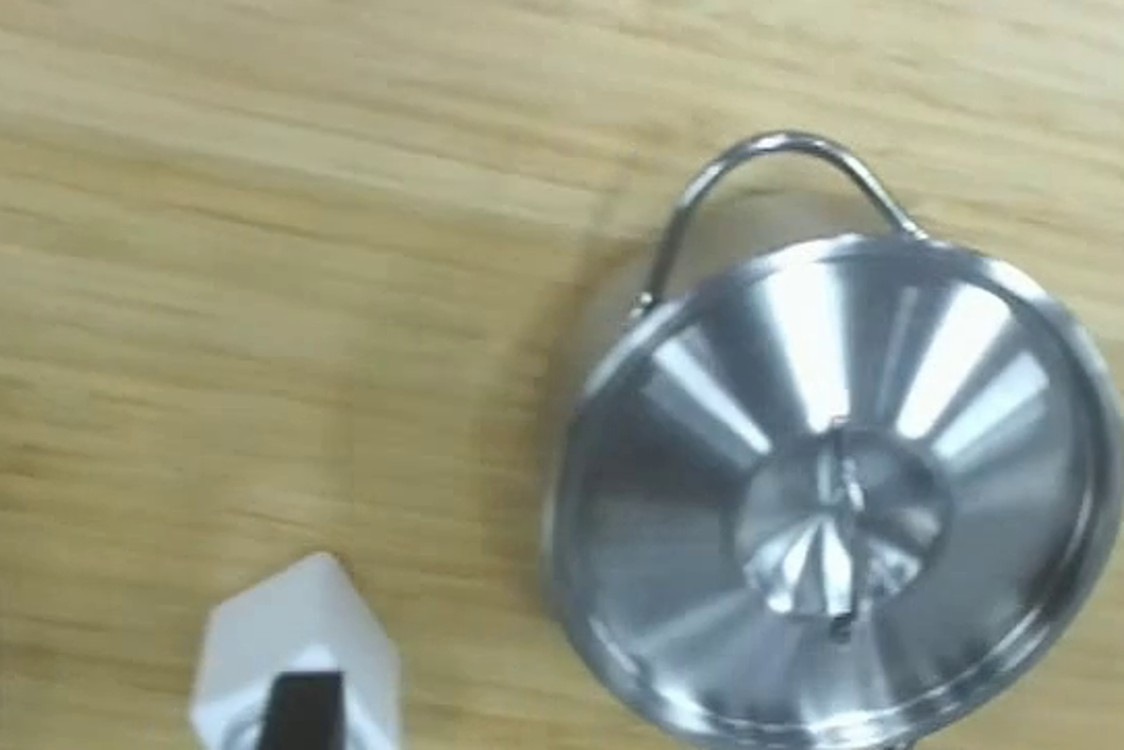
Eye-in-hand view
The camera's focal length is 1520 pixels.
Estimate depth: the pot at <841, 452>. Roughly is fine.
31 cm
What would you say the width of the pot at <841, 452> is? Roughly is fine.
12 cm
